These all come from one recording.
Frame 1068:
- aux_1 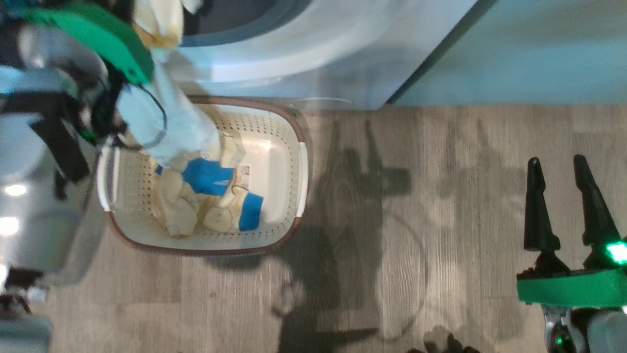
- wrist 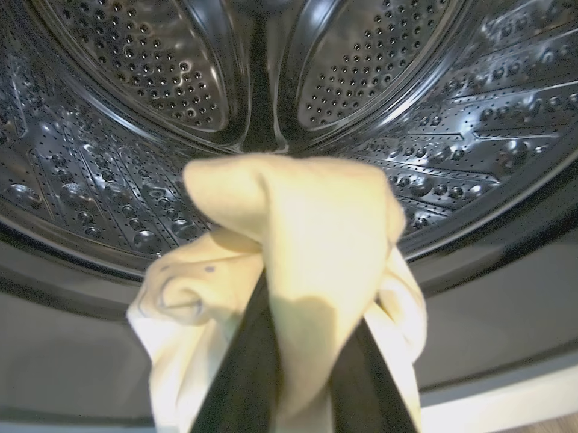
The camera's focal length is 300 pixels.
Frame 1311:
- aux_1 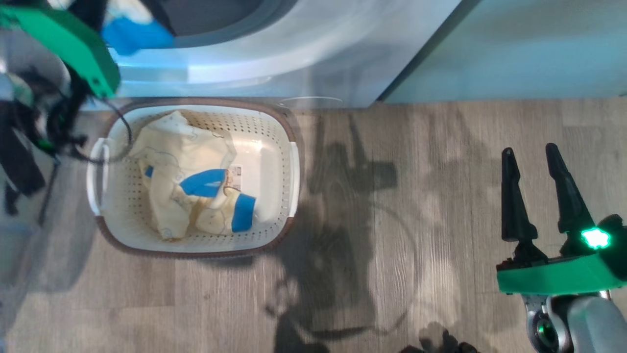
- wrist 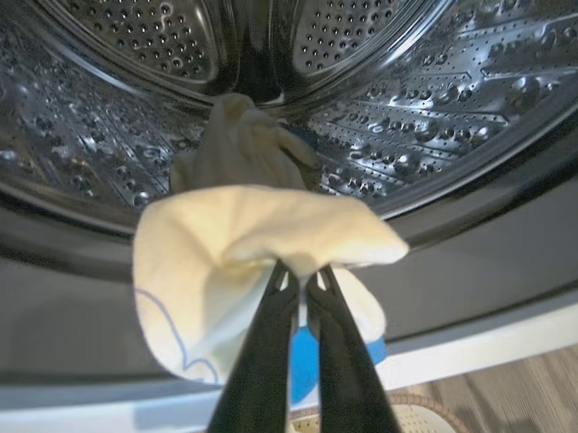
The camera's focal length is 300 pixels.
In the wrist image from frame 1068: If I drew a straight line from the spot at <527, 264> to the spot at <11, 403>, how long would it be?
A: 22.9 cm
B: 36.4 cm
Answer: A
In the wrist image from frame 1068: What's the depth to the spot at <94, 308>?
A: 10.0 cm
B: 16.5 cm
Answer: B
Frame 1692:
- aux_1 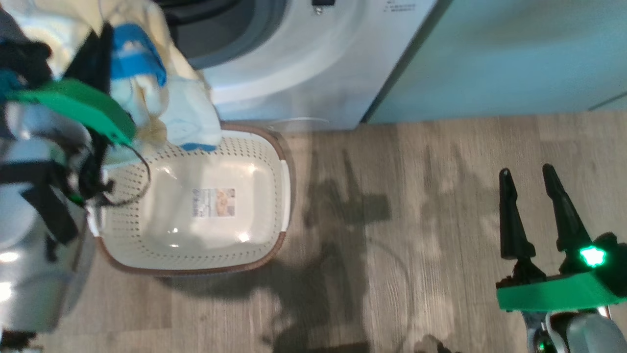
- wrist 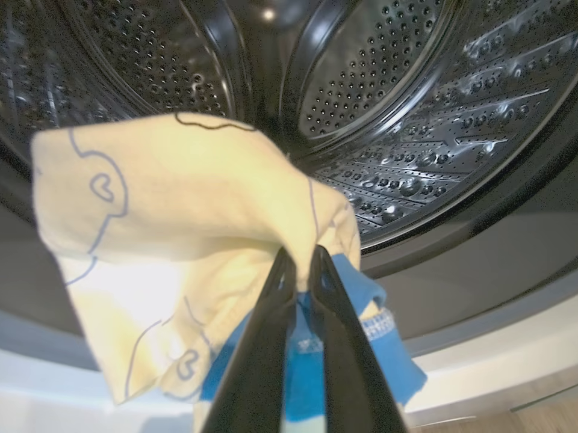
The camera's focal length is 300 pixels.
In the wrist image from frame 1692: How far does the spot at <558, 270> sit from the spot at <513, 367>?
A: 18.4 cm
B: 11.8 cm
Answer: B
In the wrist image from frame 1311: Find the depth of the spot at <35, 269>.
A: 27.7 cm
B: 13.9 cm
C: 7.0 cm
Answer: B
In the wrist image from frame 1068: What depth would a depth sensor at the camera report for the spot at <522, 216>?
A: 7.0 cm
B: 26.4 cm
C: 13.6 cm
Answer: C
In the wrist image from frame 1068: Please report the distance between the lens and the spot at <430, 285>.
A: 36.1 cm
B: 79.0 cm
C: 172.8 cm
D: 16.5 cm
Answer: D
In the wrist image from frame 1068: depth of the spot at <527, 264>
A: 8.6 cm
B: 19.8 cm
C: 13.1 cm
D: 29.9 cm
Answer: C
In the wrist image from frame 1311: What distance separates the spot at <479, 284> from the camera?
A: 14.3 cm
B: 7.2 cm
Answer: A
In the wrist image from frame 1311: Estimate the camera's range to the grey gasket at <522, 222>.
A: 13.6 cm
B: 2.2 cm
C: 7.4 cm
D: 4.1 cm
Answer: A
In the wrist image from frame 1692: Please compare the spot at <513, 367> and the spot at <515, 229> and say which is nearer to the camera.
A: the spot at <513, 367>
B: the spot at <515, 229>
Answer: B
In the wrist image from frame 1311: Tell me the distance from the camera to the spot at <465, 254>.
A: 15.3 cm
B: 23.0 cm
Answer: A
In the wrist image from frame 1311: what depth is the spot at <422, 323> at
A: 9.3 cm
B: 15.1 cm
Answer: B
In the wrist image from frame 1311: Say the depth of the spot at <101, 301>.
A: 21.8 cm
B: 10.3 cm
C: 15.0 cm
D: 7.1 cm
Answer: C
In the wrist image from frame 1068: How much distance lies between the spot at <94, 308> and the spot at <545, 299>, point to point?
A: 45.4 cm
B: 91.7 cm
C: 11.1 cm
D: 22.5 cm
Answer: D
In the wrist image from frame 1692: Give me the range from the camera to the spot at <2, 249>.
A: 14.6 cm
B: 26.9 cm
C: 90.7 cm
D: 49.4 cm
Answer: A
